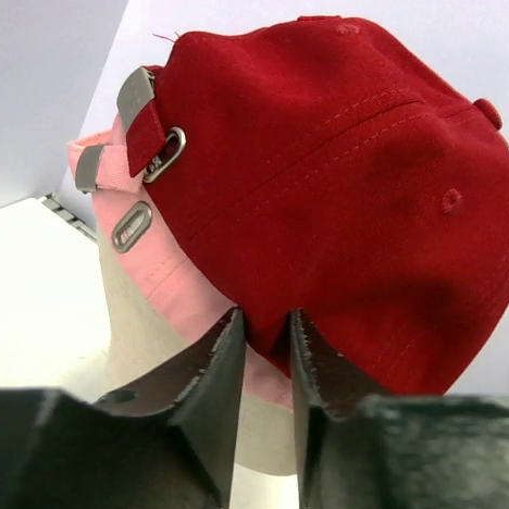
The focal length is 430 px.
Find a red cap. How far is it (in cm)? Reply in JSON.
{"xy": [340, 187], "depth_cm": 13.5}
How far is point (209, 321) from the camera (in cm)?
15.2
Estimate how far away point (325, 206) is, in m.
0.136
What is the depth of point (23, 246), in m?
0.585
